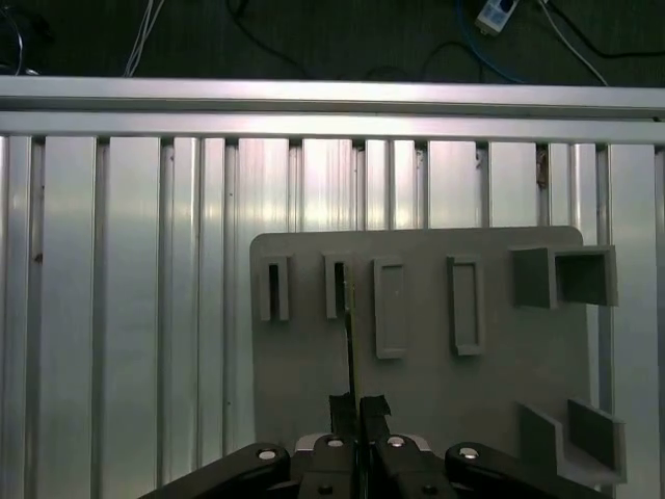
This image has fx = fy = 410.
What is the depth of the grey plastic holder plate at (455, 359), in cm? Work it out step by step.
Physical size ≈ 20.5 cm
Edge pixels: (254, 348), (586, 339)
Apparent size = √((586 − 254)² + (348 − 339)²) = 332 px
Depth = focal length × physical size ÷ apparent size = 410 × 20.5 ÷ 332 = 25.3 cm
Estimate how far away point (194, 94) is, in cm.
25.6
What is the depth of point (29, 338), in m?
0.247
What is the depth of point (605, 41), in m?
1.143
